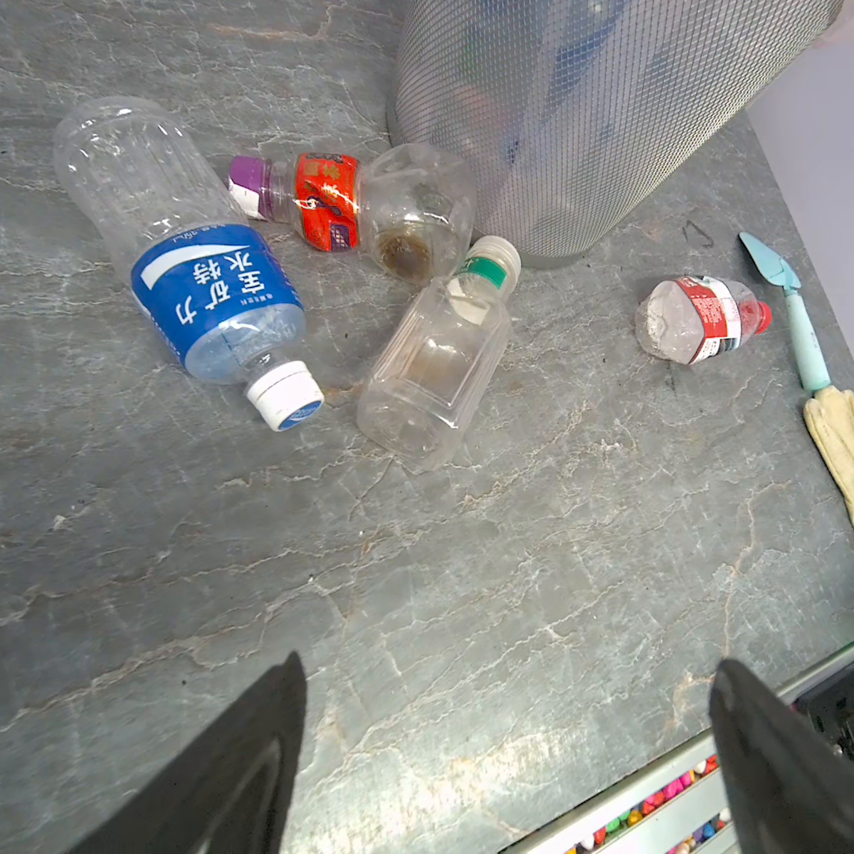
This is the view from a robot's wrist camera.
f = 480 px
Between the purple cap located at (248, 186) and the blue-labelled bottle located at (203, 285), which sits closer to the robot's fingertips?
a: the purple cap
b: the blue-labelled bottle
b: the blue-labelled bottle
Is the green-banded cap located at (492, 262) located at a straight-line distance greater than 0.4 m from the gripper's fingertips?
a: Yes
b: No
b: No
